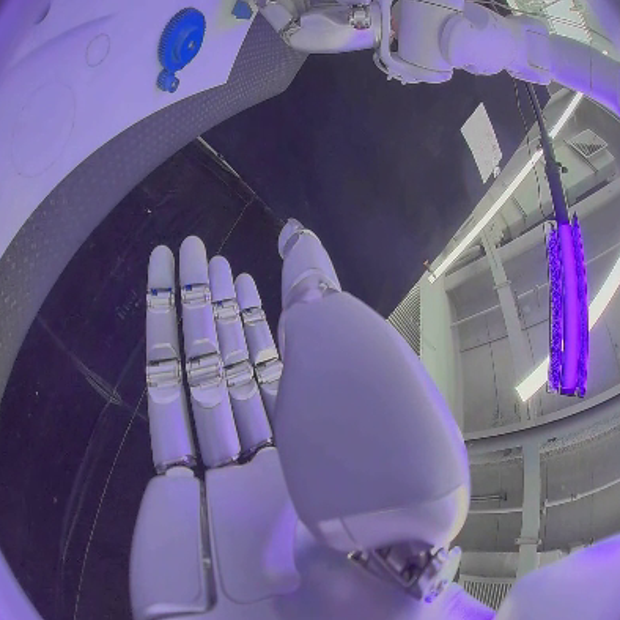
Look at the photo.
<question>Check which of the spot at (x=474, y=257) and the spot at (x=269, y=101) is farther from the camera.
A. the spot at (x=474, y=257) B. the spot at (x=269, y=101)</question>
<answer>A. the spot at (x=474, y=257)</answer>
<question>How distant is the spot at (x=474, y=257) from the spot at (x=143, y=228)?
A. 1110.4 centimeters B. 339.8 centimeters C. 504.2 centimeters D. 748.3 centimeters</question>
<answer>B. 339.8 centimeters</answer>
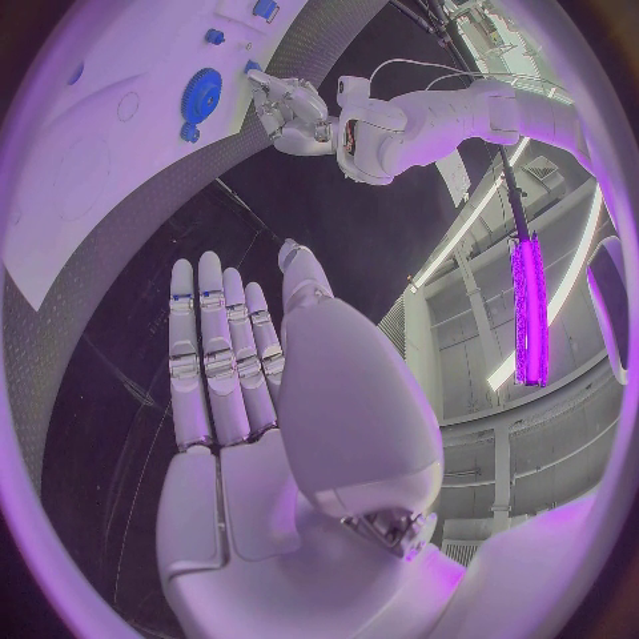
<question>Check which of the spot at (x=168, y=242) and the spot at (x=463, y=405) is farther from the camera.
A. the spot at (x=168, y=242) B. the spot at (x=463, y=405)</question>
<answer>B. the spot at (x=463, y=405)</answer>
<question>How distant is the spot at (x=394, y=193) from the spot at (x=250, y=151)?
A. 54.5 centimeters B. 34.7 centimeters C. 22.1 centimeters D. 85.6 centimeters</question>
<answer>D. 85.6 centimeters</answer>
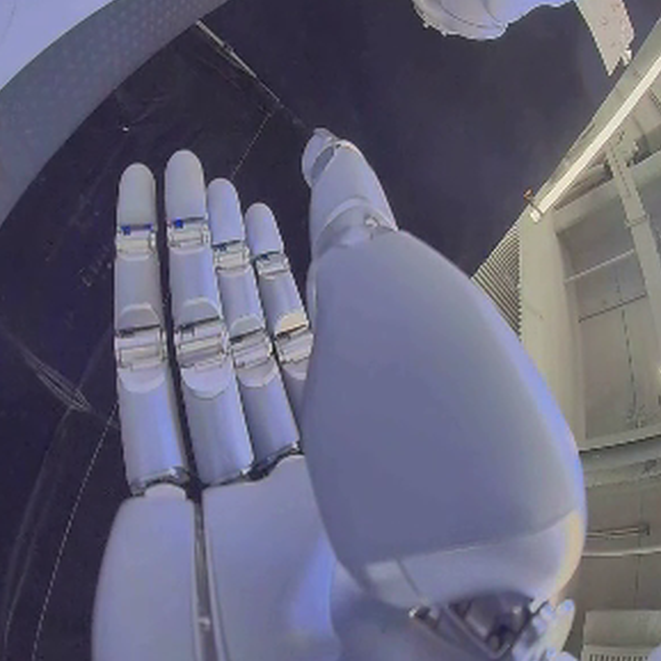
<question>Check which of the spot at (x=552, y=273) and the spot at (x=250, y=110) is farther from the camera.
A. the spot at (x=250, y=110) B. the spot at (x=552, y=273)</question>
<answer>B. the spot at (x=552, y=273)</answer>
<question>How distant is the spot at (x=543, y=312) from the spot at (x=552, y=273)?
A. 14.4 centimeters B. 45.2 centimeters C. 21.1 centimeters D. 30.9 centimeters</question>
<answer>B. 45.2 centimeters</answer>
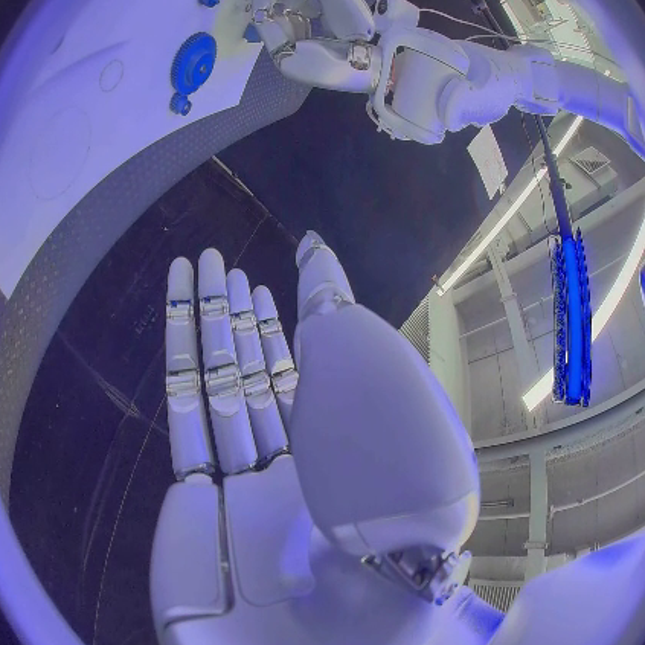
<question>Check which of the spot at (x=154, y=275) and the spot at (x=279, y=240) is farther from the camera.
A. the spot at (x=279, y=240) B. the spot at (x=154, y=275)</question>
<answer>A. the spot at (x=279, y=240)</answer>
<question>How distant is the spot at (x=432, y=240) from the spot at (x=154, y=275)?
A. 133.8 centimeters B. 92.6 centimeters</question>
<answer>A. 133.8 centimeters</answer>
